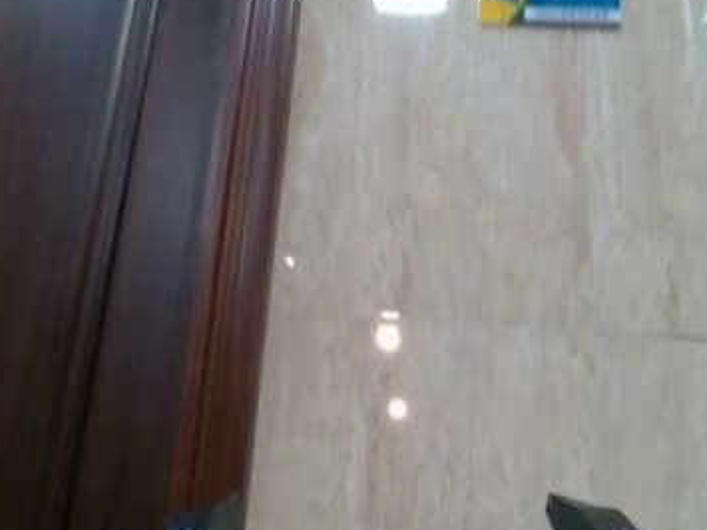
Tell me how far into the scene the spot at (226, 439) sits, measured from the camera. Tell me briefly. Close to 46.9 centimetres.
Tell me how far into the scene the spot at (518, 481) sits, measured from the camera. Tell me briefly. Close to 46.3 centimetres.
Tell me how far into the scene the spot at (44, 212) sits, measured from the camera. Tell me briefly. Close to 66.6 centimetres.
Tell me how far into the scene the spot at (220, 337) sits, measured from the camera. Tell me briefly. Close to 49.3 centimetres.
